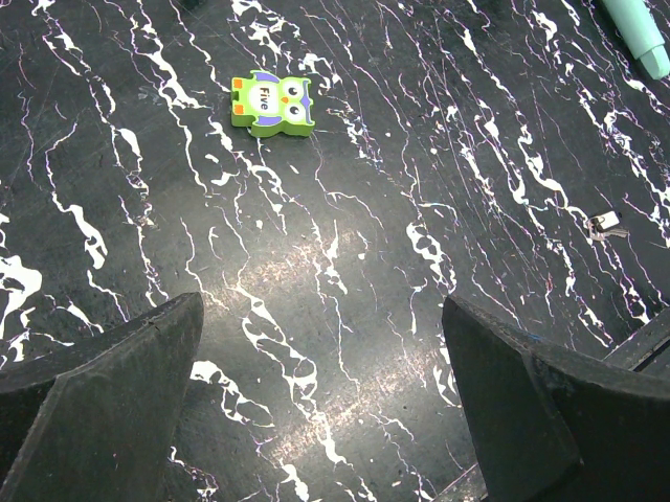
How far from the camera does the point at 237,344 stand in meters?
0.309

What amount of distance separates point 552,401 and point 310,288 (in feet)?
0.864

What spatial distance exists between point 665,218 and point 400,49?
1.178 ft

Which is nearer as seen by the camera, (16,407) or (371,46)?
(16,407)

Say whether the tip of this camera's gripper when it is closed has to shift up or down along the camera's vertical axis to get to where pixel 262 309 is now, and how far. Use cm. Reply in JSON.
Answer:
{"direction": "down", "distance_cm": 2.5}

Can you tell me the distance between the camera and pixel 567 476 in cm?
7.4

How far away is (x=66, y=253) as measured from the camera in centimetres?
29.4

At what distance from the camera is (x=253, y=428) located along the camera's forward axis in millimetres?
298

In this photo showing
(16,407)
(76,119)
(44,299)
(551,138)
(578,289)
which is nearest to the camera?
(16,407)

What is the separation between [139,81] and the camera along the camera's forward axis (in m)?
0.342

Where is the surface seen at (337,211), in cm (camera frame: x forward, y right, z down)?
(35.9, 0.9, -3.7)

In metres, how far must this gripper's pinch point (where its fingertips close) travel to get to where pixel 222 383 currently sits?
0.185

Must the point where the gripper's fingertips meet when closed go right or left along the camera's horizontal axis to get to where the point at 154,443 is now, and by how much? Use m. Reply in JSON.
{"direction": "left", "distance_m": 0.044}

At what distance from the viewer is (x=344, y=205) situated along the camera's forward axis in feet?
1.189

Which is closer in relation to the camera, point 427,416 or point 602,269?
point 427,416

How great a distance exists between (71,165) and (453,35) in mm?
404

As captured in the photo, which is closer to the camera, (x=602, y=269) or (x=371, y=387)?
(x=371, y=387)

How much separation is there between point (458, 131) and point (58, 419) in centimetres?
42.0

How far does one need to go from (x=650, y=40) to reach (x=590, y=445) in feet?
2.080

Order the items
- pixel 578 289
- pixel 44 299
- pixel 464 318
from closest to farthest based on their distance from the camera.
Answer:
pixel 464 318 < pixel 44 299 < pixel 578 289

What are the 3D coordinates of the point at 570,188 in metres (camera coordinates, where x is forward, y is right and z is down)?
(0.438, 0.262, -0.071)

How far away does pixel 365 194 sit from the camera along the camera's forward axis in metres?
0.371

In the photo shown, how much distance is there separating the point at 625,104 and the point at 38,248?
0.636 meters

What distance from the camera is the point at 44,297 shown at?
0.929ft

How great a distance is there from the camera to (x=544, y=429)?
8.0 centimetres

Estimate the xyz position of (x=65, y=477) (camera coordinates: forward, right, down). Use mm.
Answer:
(73, -47, 40)

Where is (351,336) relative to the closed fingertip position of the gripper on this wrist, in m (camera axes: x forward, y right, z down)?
(0.185, 0.021, 0.048)
